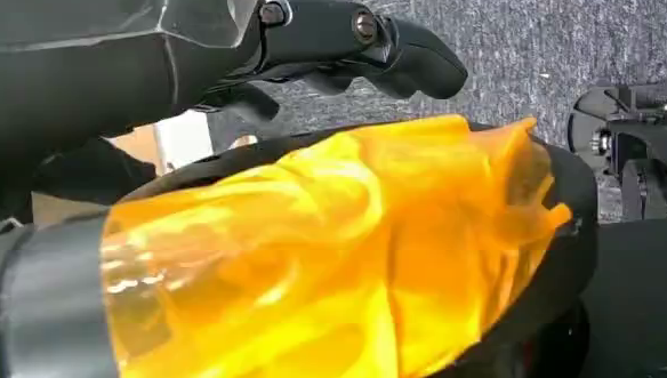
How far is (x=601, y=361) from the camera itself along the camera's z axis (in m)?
0.098

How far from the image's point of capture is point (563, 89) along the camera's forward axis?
2.162ft

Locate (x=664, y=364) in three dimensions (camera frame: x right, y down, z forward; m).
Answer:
(0.066, 0.035, 0.095)

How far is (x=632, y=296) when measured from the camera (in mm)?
123

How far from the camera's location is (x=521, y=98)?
0.695 meters

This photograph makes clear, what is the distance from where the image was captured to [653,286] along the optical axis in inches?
5.06

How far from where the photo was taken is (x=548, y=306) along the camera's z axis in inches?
3.21

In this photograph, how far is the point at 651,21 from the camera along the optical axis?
1.923 ft

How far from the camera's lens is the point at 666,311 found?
11.5 cm

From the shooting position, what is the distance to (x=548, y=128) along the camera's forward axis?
680 millimetres
